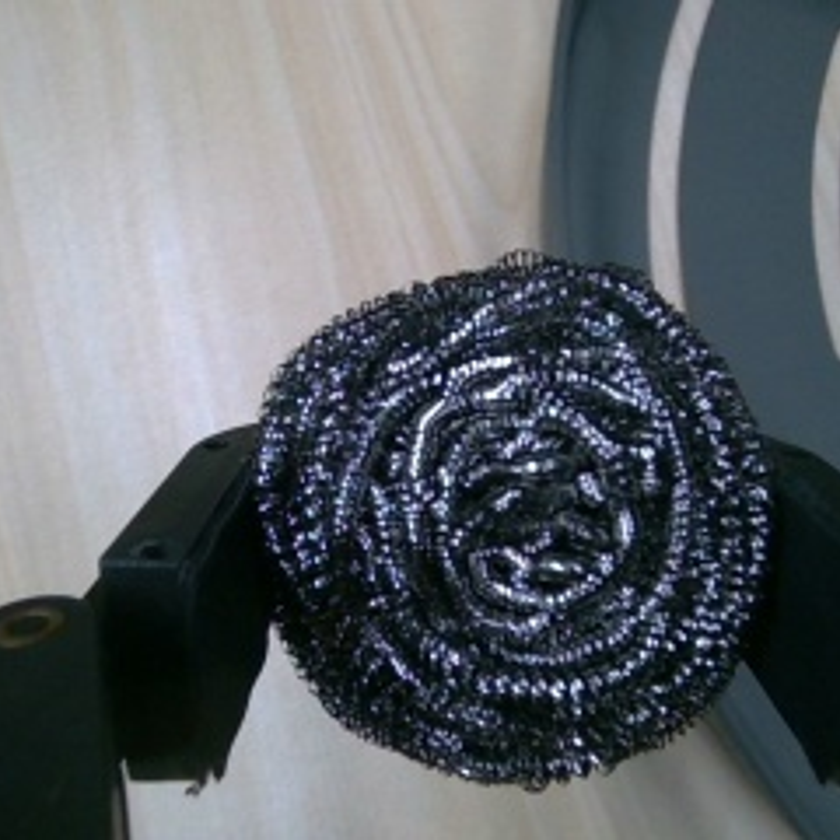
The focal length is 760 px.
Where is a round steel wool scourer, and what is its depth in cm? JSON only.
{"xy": [516, 463], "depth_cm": 6.4}
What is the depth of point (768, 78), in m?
0.19
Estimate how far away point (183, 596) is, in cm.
6.5
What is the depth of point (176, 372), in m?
0.20
